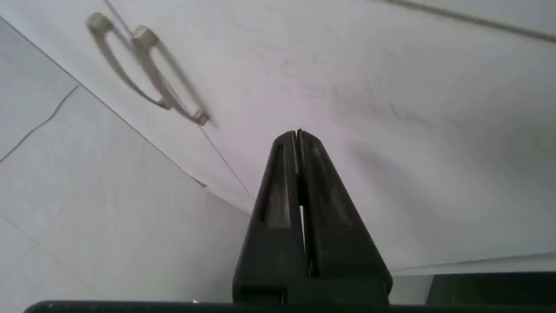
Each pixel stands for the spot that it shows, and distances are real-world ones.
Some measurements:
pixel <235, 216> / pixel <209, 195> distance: 0.115 metres
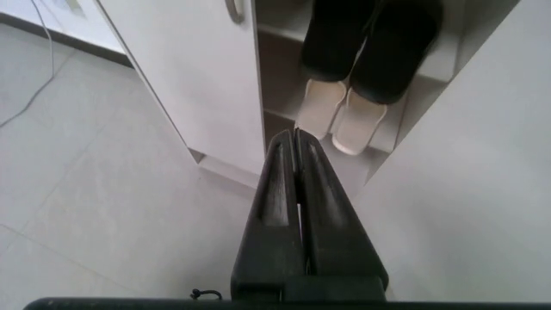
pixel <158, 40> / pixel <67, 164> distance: 0.777 metres
